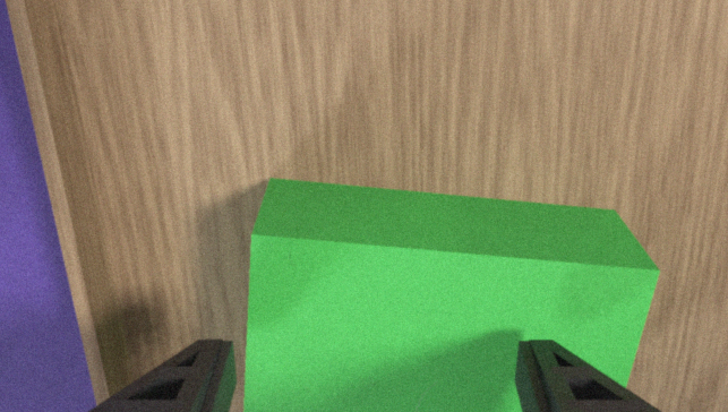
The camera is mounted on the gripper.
what depth is the tray seen at x=471, y=96 at
In cm, please. Use a full sentence.
The range from the camera to the tray seen at x=471, y=96 is 15.5 cm.

Please compare the spot at x=652, y=235 and the block seen at x=424, y=316 and say which is nearer to the camera. Use a full sentence.
Comparing how far the spot at x=652, y=235 and the block seen at x=424, y=316 are from the camera, the nearer is the block seen at x=424, y=316.

the spot at x=547, y=156 or the spot at x=33, y=368 nearer to camera
Use a full sentence.
Depth-wise, of the spot at x=547, y=156 and the spot at x=33, y=368, the nearer is the spot at x=547, y=156.

Of the two, the spot at x=374, y=371 and the spot at x=37, y=411, which one is farther back? Use a full sentence.
Checking the spot at x=374, y=371 against the spot at x=37, y=411, the farther from the camera turns out to be the spot at x=37, y=411.

Guess how far the spot at x=419, y=2 is from the lens. In cm, please. Use a full sentence.
The distance between the lens and the spot at x=419, y=2 is 14.7 cm.

